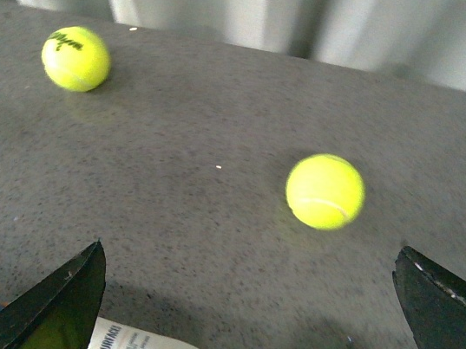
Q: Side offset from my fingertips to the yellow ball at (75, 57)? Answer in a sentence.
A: It's 15.7 cm to the left.
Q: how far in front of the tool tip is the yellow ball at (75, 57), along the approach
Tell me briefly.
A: About 29.8 cm.
